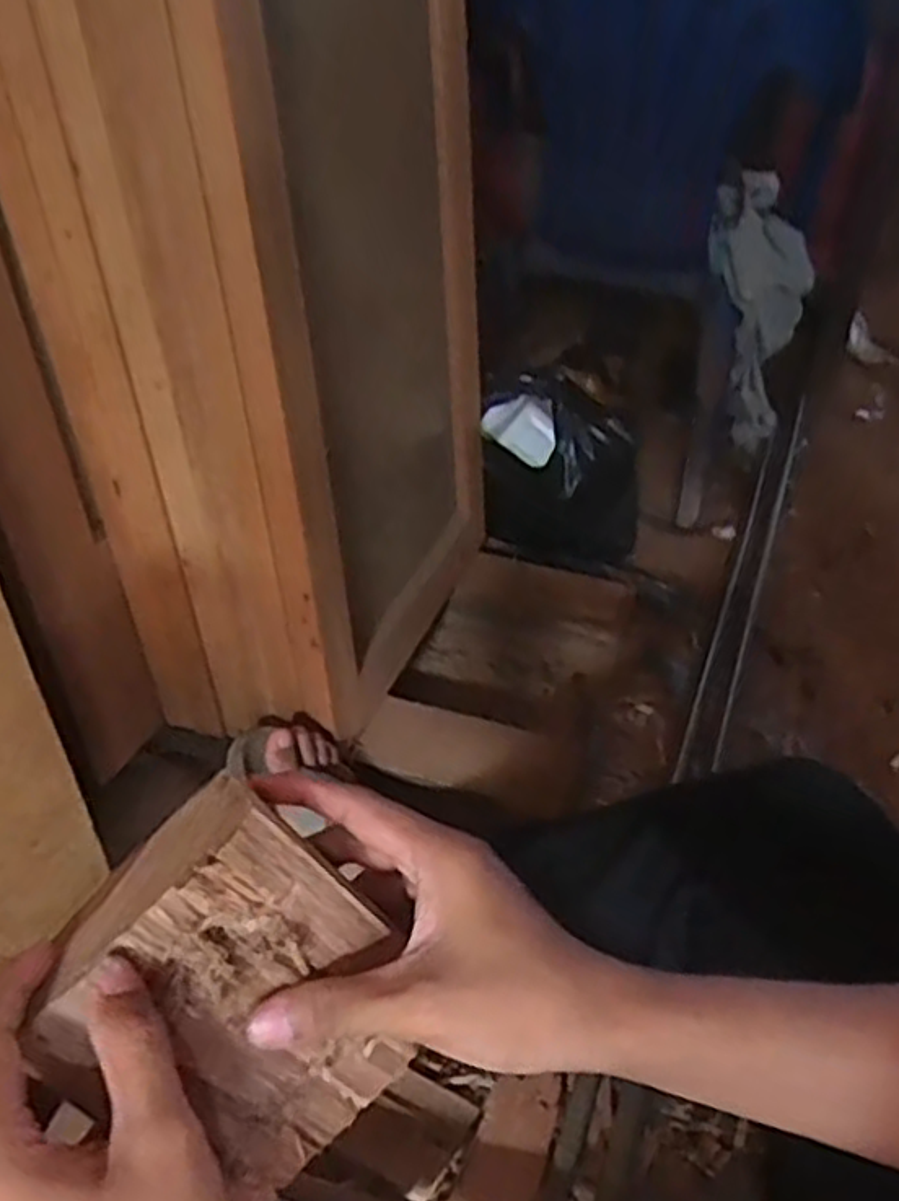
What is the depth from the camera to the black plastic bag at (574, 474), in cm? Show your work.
Opposite edges: (559, 372), (559, 563)
Actual size across the view ~ 27.3 cm
Apparent size = 563 - 372 = 191 px
Focal length ~ 950 px
Distance = focal length * actual size / apparent size = 950 * 27.3 / 191 = 135.8 cm
